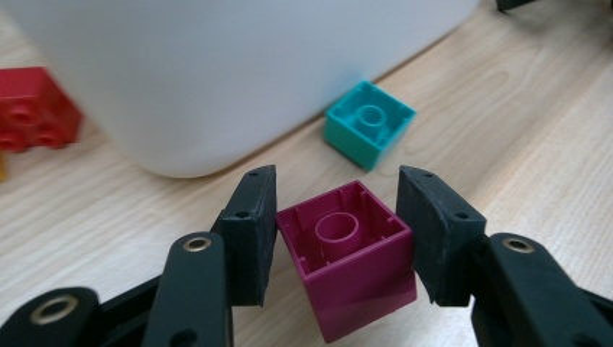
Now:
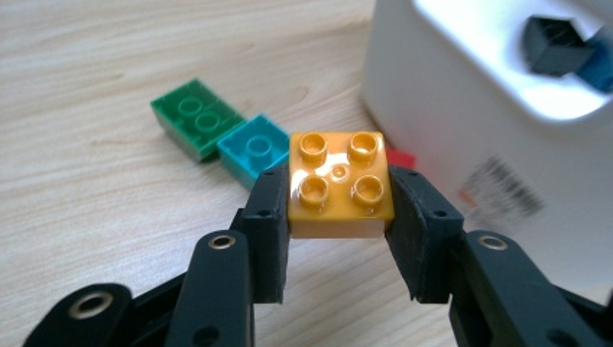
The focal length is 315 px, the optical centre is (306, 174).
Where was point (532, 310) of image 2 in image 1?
on the gripper
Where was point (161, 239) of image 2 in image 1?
out of view
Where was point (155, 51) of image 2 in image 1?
out of view
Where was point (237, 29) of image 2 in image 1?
out of view
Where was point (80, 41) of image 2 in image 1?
out of view
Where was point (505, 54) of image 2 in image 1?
out of view
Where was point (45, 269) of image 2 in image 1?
out of view
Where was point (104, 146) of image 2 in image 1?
out of view
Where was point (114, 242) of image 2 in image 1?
out of view
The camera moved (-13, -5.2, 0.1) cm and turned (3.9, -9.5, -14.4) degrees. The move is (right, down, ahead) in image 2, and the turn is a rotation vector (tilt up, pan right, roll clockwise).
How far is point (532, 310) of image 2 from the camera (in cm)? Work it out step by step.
Match in image 1: it moves with the camera, so can't triangulate
Depth ~ 5.1 cm
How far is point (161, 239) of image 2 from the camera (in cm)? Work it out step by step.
Match in image 1: out of view, so can't triangulate
Depth ~ 15.6 cm
